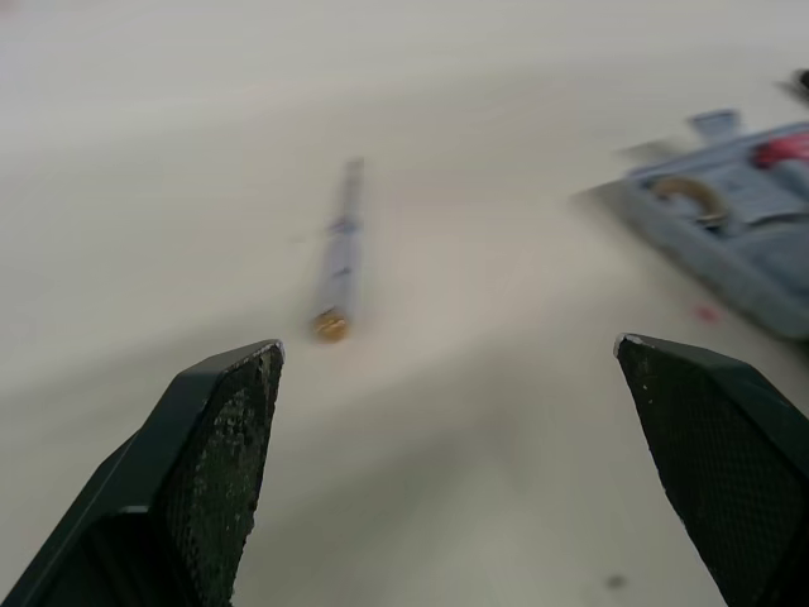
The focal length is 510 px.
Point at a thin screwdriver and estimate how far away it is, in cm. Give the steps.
Position in the image: (339, 266)
Edge pixels: (326, 247), (360, 253)
Apparent size = sqrt((360 - 326)**2 + (253 - 247)**2) = 35 px
Actual size ~ 1.4 cm
Depth = focal length * actual size / apparent size = 510 * 1.4 / 35 = 20.4 cm
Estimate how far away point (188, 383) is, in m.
0.07
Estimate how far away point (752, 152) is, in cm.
30.9
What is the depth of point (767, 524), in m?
0.06
